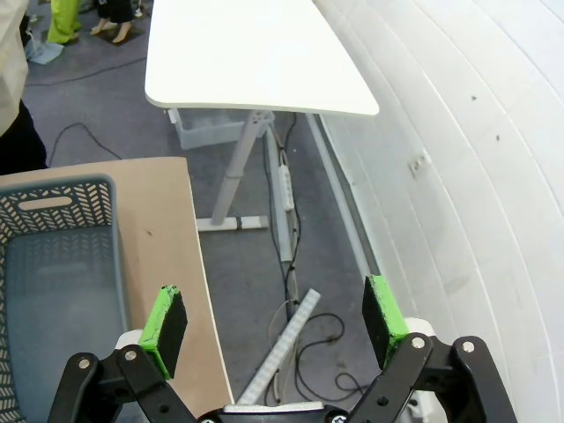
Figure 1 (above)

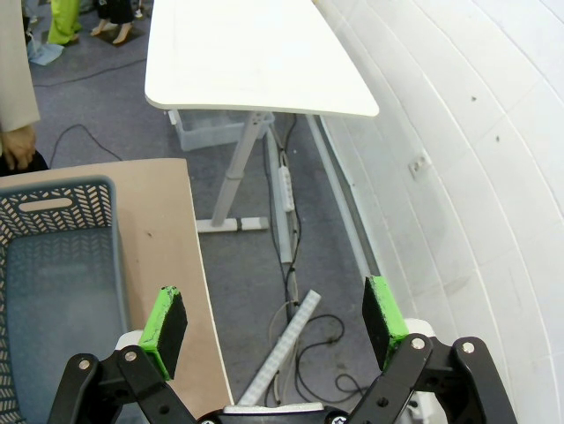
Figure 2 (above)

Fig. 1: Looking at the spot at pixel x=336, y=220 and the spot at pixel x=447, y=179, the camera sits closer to the spot at pixel x=447, y=179.
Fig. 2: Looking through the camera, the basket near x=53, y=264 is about 38 cm away.
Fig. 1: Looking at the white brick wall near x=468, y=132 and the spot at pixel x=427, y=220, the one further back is the spot at pixel x=427, y=220.
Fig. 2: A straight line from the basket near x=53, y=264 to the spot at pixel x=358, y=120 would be 157 cm long.
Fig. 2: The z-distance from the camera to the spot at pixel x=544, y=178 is 76 cm.
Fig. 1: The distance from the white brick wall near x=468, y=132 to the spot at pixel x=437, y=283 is 63 cm.
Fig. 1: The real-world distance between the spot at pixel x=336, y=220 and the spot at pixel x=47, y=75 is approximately 205 cm.
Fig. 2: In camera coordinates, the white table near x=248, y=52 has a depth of 75 cm.
